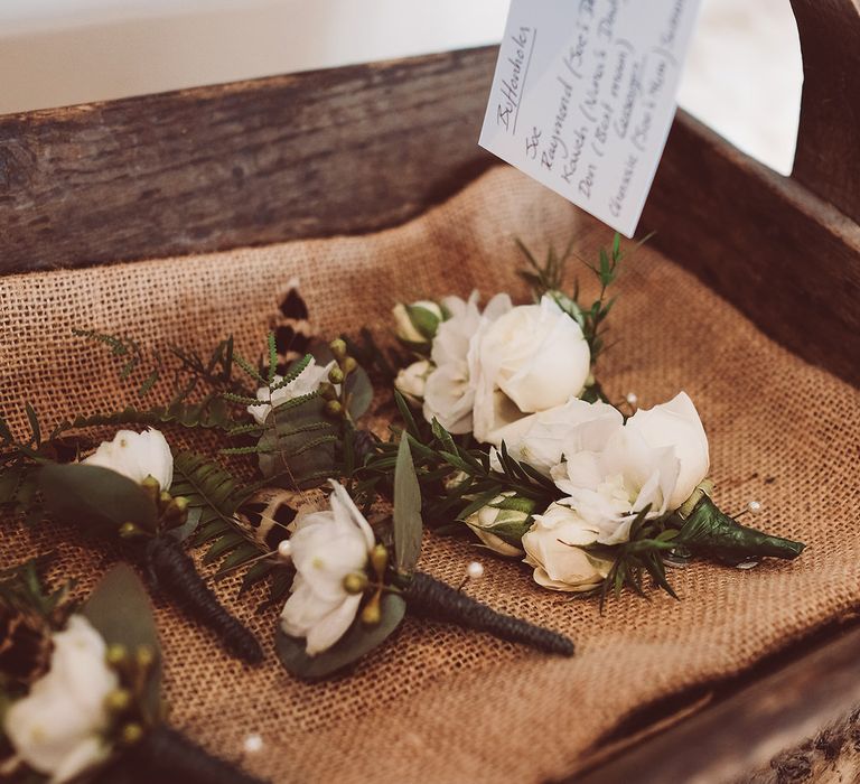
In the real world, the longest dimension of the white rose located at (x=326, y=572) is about 4.1 centimetres.
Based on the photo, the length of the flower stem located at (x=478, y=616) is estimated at 4.5 centimetres.
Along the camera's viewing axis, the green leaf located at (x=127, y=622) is 31.1 centimetres out.
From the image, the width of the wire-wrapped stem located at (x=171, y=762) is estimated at 1.1 centimetres.
